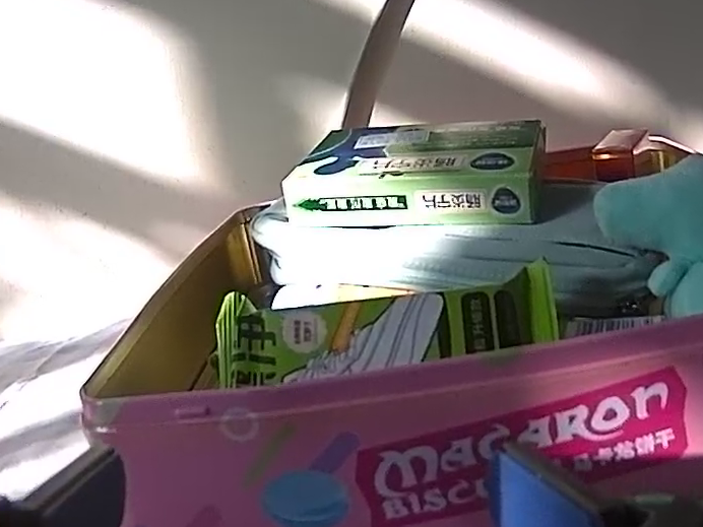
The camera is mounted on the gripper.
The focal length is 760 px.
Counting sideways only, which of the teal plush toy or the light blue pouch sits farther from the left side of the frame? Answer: the teal plush toy
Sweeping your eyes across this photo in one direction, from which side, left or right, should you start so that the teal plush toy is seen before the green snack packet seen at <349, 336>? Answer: right
